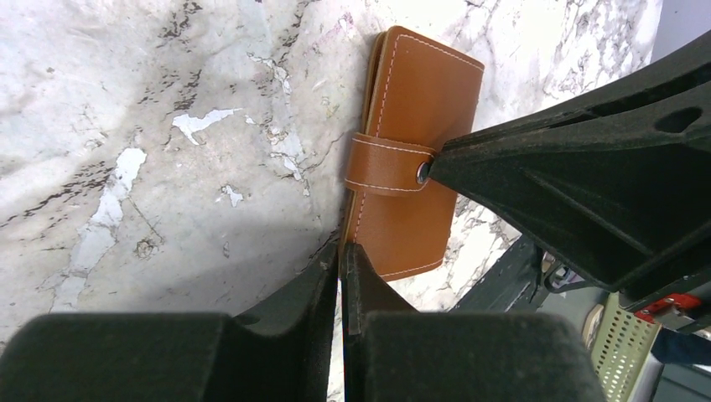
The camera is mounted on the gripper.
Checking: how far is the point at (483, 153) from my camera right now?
It's about 133 mm away.
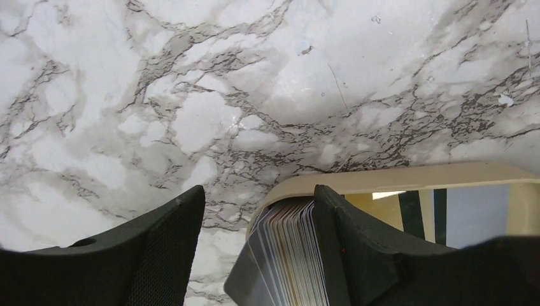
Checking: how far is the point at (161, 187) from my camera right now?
It's about 231 mm away.
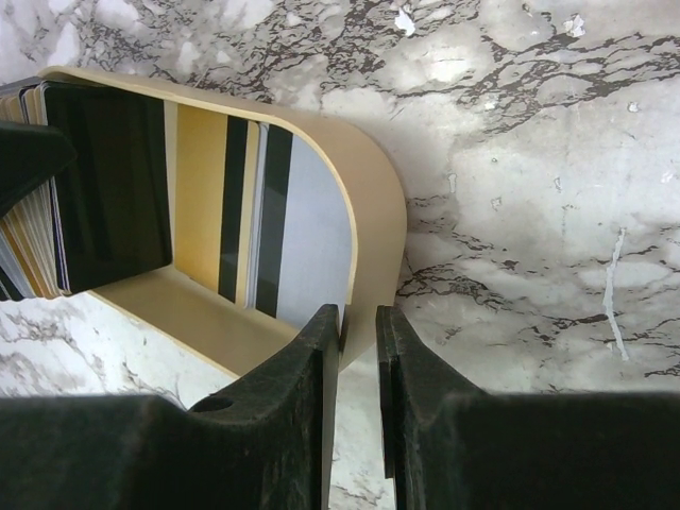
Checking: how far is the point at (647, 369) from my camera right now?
It's about 137 mm away.
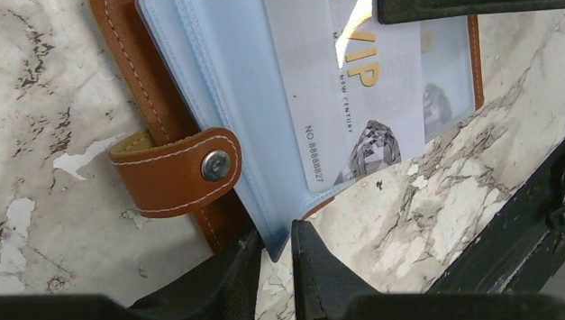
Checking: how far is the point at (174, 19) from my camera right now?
It's about 112 mm away.
